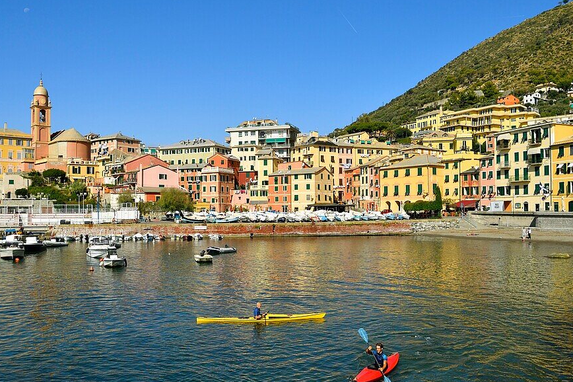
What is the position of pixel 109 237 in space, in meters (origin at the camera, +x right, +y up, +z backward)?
(-24.49, -6.46, -70.14)

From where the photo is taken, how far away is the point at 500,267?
4373 centimetres

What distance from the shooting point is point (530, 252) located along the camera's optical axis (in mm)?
53942

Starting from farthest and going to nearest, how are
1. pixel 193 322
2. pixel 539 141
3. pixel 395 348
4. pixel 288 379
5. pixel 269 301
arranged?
1. pixel 539 141
2. pixel 269 301
3. pixel 193 322
4. pixel 395 348
5. pixel 288 379

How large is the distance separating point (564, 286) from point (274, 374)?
2497cm

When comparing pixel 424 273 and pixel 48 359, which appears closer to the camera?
pixel 48 359

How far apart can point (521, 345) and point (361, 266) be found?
24.8 metres

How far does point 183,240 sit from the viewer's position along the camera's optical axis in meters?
78.0

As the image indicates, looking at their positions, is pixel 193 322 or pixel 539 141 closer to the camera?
pixel 193 322

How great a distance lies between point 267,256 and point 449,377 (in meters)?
38.1

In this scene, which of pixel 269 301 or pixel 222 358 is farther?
pixel 269 301

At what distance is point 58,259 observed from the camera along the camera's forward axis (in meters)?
54.7

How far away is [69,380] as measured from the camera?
58.5 feet

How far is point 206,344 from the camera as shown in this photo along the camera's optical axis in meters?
21.8

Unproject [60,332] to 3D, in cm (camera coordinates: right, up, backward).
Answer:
(-1083, -676, -2419)

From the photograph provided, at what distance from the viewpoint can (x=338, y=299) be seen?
31075 millimetres

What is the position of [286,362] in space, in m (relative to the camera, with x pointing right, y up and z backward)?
(0.01, -6.61, -19.55)

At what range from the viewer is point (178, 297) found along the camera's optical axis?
3233 cm

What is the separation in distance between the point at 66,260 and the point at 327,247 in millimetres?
30356

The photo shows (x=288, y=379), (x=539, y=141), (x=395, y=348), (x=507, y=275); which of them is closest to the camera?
(x=288, y=379)

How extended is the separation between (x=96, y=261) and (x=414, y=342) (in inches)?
1552

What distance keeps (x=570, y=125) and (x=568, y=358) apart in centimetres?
6757

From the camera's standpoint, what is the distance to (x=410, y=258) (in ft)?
169
